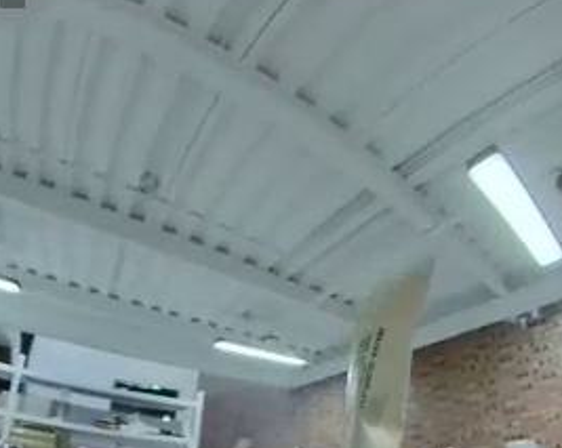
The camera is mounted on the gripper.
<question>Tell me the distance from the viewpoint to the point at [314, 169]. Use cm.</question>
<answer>Depth: 254.4 centimetres.</answer>
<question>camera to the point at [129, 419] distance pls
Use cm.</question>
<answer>Depth: 362.2 centimetres.</answer>
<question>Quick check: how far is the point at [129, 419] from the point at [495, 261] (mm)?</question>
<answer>My estimate is 4931 millimetres.</answer>
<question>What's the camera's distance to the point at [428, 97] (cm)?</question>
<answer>Looks like 195.1 centimetres.</answer>
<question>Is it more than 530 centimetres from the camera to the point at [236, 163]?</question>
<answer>no</answer>
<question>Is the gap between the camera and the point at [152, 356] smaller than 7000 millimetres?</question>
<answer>yes</answer>
